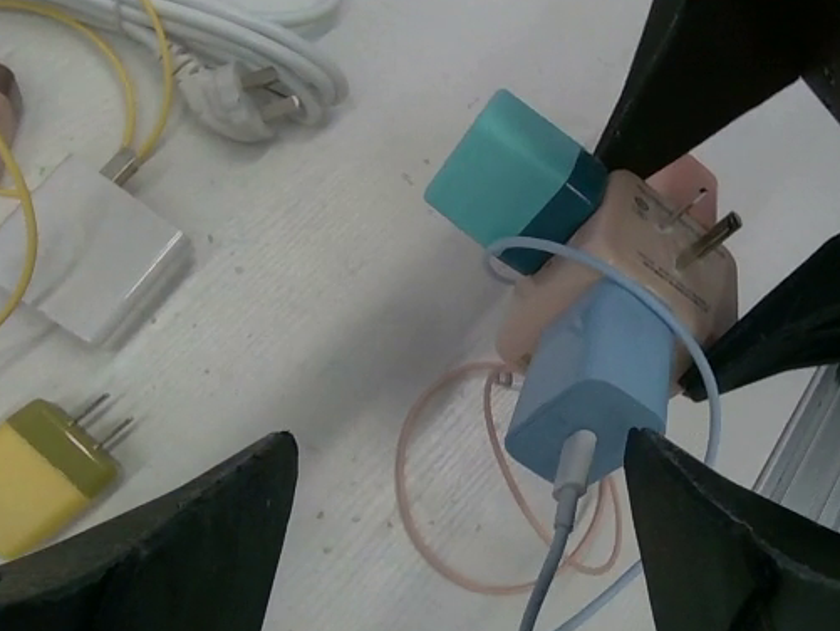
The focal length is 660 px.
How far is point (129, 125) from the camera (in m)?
0.28
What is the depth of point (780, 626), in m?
0.07
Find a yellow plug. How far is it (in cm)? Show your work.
Location: (19, 477)
Endpoints: (2, 423), (81, 509)
Size in the image = sqrt((81 - 2)^2 + (509 - 423)^2) = 117 px
Physical size: about 4.1 cm
Distance = focal length * physical size / size in the image = 660 * 4.1 / 117 = 23.1 cm
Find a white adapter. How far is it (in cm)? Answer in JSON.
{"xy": [94, 247], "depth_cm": 24.9}
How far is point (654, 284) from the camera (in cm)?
18.3
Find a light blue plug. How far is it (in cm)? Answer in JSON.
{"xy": [597, 375], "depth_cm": 15.1}
